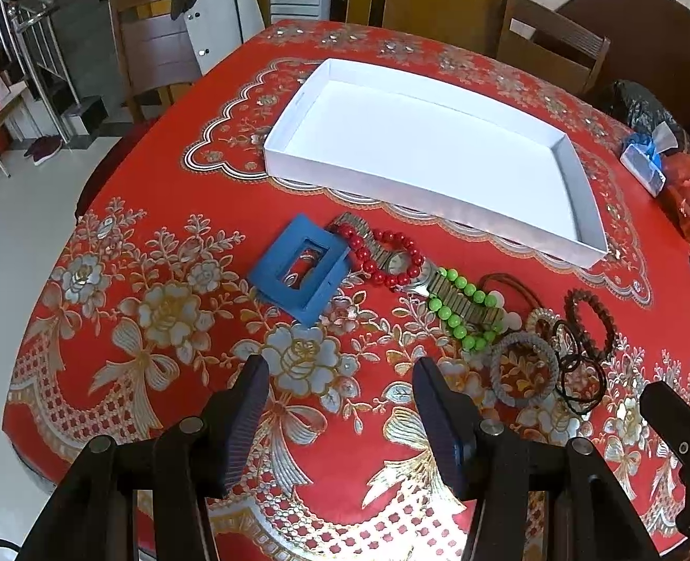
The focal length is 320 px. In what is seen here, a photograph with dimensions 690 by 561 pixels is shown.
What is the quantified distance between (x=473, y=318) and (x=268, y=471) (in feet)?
0.577

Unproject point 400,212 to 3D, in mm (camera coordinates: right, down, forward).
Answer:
(48, -58, 272)

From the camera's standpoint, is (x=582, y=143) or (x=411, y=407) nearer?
(x=411, y=407)

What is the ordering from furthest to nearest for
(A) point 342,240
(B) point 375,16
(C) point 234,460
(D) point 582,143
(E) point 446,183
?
(B) point 375,16, (D) point 582,143, (E) point 446,183, (A) point 342,240, (C) point 234,460

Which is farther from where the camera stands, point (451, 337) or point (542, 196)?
point (542, 196)

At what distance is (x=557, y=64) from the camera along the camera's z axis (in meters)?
0.678

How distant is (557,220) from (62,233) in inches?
69.69

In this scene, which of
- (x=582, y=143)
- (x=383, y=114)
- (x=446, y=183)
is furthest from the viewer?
(x=582, y=143)

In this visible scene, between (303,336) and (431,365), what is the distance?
0.389 ft

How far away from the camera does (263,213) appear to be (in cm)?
25.8

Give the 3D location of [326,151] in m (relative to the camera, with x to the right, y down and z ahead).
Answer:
(-0.017, -0.124, 0.297)

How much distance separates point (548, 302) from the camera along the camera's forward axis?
0.803ft

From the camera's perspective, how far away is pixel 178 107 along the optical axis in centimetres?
33.0

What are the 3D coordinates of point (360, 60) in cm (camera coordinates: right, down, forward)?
(2.5, -34.0, 41.8)

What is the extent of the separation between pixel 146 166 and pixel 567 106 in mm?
715

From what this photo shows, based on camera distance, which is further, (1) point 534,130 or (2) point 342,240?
(1) point 534,130

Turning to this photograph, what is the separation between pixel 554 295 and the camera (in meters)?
0.249

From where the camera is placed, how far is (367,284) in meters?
0.236

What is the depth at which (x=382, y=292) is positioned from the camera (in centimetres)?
23.4

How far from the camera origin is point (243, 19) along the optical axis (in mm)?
623

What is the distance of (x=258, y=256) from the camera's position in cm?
23.8

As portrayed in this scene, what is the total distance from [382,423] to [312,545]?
0.093m

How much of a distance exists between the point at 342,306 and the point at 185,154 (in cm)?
22.8
